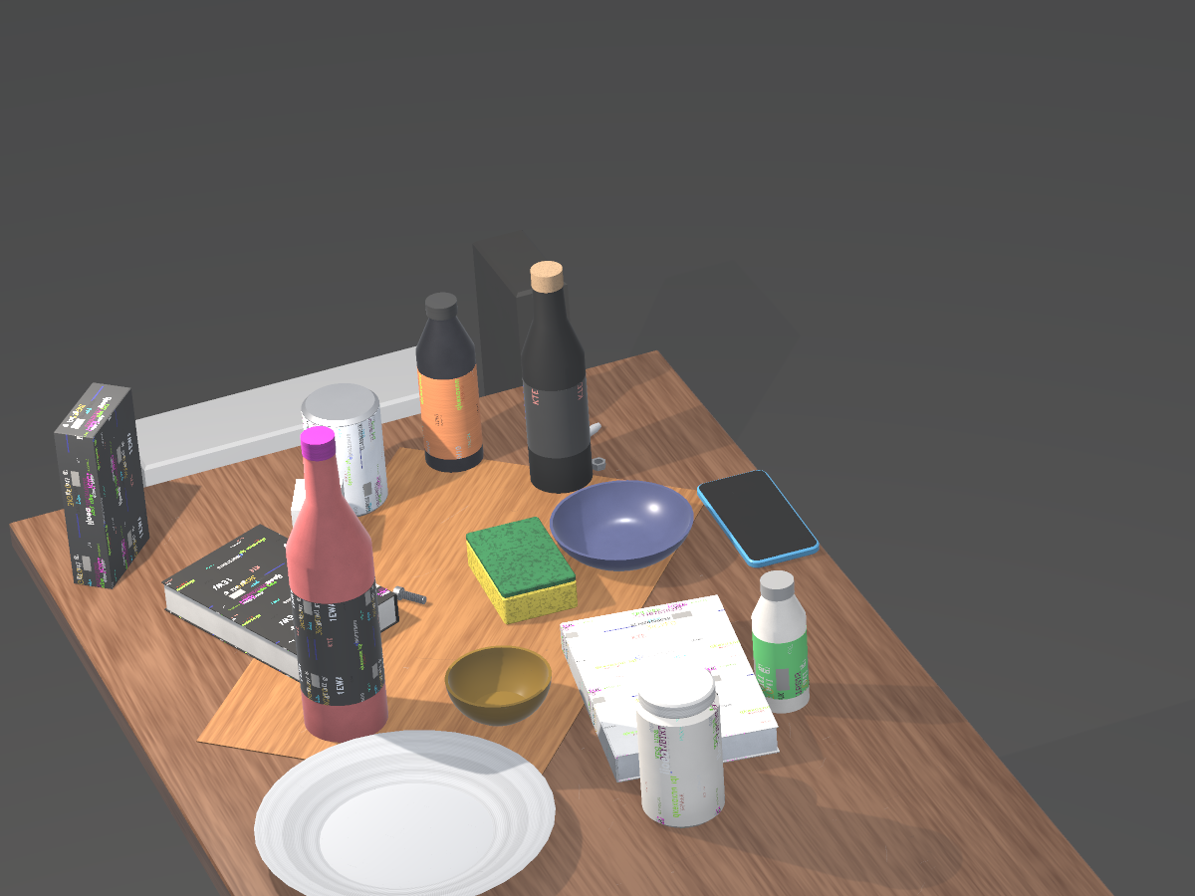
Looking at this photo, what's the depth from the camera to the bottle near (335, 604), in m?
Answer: 4.67 m
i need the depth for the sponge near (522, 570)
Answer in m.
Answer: 4.90 m
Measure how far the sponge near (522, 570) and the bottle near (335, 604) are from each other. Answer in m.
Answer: 0.28 m
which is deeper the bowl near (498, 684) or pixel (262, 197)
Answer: pixel (262, 197)
